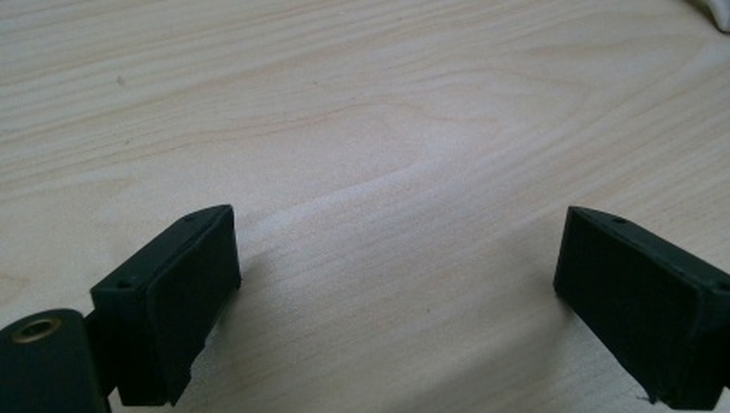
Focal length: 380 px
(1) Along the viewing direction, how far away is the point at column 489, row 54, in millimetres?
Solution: 143 mm
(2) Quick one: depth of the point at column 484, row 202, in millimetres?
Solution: 114 mm
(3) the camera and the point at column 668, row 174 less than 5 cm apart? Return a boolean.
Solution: False
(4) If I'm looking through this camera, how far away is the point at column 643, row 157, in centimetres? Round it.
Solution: 12 cm
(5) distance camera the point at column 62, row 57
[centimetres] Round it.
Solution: 14 cm
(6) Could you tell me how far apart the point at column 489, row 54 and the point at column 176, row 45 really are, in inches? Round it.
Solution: 5 in
